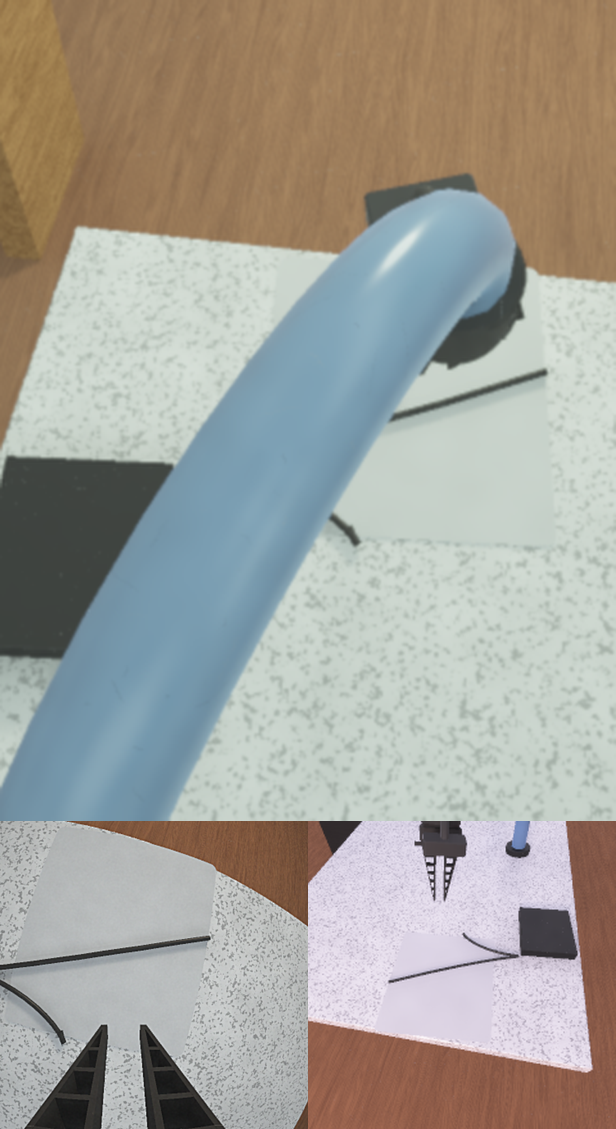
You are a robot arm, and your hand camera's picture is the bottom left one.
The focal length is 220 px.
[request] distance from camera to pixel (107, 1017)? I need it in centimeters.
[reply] 27.4
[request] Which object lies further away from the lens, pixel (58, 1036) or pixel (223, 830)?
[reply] pixel (223, 830)
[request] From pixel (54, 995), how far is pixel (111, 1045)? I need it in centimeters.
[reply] 9.7
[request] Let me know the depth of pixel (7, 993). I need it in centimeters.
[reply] 24.4
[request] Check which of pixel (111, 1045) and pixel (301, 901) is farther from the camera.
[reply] pixel (301, 901)
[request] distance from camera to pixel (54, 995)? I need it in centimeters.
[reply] 25.9
